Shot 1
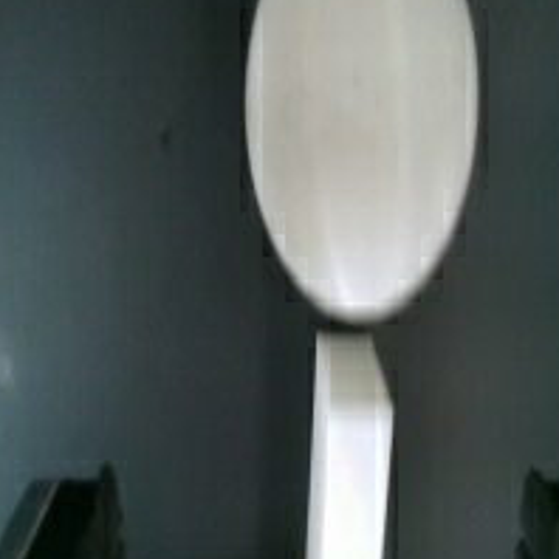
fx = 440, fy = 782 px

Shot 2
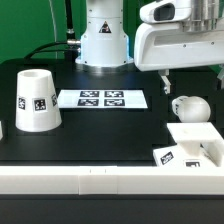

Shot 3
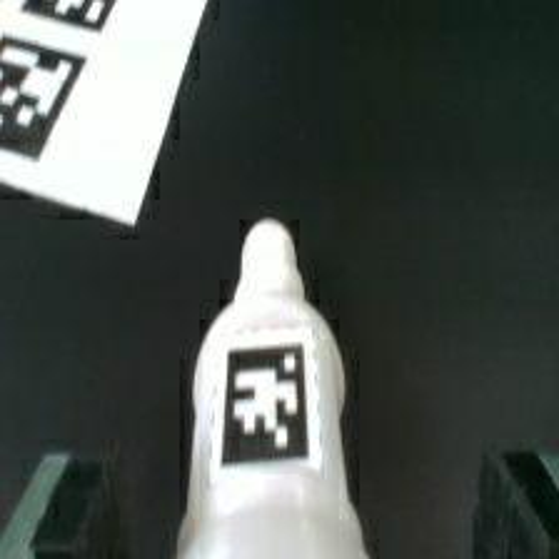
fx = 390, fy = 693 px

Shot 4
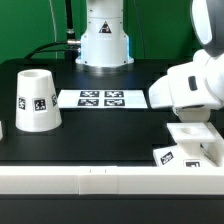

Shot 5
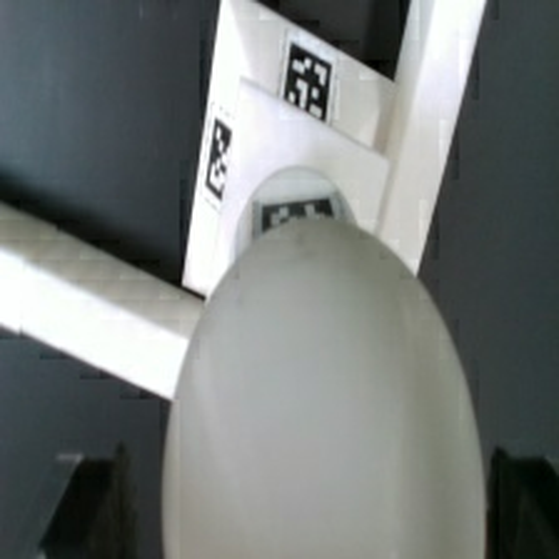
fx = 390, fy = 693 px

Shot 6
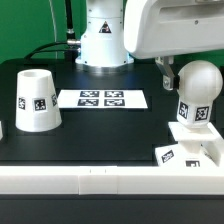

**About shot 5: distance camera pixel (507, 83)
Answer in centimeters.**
19.7 cm, roughly.

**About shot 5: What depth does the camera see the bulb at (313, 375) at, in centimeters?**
It's about 6.1 cm away.

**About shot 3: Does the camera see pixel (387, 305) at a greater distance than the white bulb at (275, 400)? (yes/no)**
yes

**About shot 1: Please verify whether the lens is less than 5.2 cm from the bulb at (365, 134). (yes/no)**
no

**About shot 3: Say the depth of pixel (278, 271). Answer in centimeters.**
Roughly 12.1 cm from the viewpoint.

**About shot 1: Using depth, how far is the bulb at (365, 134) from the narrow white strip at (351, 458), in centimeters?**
5.6 cm or so.

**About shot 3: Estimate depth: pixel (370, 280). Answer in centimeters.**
It's about 16.9 cm away.

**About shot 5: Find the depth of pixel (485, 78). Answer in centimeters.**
Around 19.6 cm.

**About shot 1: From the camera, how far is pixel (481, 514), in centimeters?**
About 18.3 cm from the camera.

